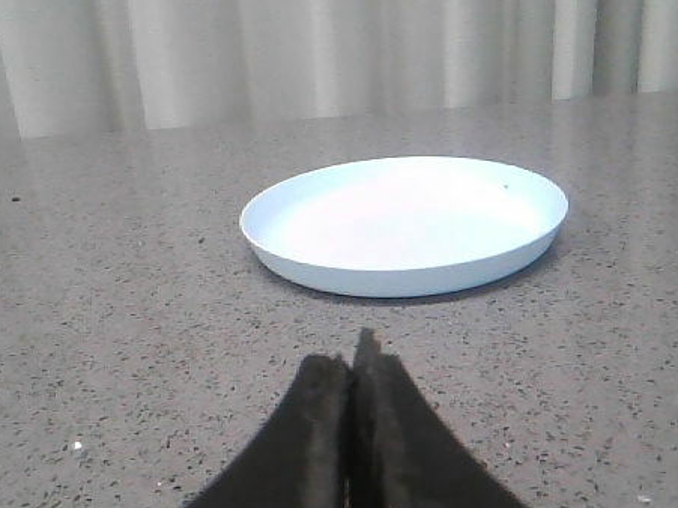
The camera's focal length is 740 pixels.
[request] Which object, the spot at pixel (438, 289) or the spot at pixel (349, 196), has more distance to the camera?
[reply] The spot at pixel (349, 196)
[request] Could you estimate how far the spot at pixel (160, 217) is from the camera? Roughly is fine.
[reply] 50 centimetres
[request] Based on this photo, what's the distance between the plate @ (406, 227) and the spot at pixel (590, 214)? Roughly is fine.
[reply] 11 centimetres
